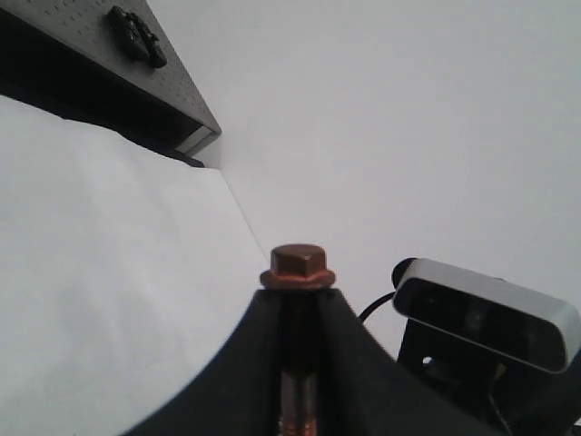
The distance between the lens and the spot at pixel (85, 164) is 49.8cm.
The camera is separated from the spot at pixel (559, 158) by 66.4cm.
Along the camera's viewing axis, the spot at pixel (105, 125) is 61.8cm out.
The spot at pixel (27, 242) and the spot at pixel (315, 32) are 62.4cm apart.
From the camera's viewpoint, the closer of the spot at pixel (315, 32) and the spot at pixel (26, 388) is the spot at pixel (26, 388).
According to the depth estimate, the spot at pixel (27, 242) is 36.4cm from the camera.
